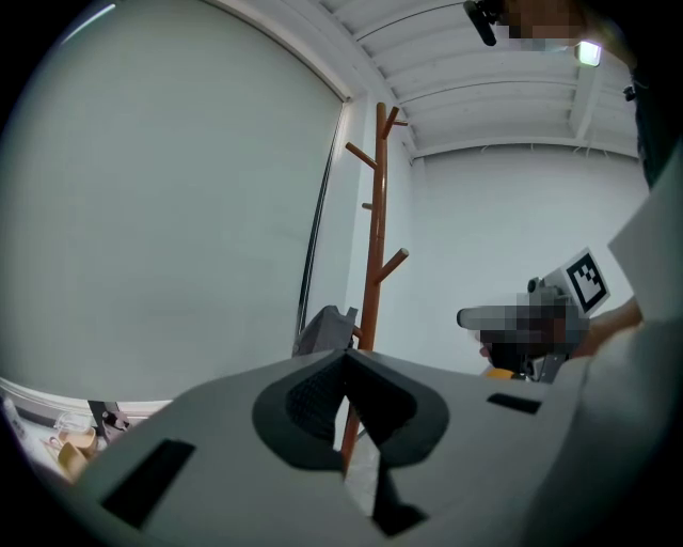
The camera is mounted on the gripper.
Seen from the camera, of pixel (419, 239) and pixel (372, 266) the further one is pixel (419, 239).
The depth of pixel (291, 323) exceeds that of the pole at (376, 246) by 16.9 inches.
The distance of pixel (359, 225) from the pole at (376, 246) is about 16.6 inches.
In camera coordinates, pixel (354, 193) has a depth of 26.9 inches.
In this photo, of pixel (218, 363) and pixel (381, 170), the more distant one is pixel (218, 363).
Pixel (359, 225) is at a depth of 27.9 inches.
